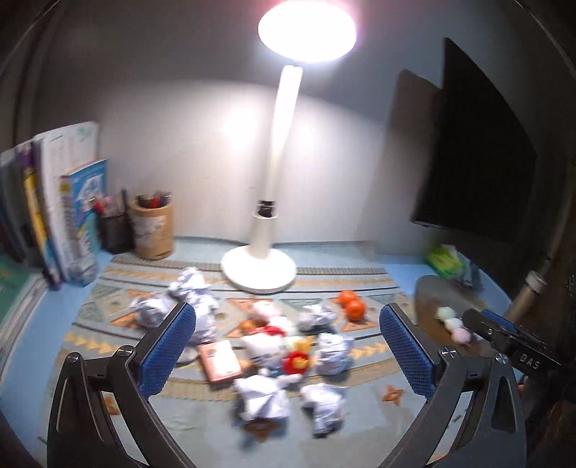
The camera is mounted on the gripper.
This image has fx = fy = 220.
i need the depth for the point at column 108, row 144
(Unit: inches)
The point at column 108, row 144 sits about 14.4 in away.

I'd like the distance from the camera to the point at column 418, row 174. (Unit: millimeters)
546 mm from the camera.

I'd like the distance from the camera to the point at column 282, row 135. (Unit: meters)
I'd estimate 0.383 m.

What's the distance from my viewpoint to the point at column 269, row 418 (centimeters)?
I'd estimate 18.9 cm.

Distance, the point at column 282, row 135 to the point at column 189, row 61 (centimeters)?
That's roughly 28.4 cm.

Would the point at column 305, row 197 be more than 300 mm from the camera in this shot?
Yes.

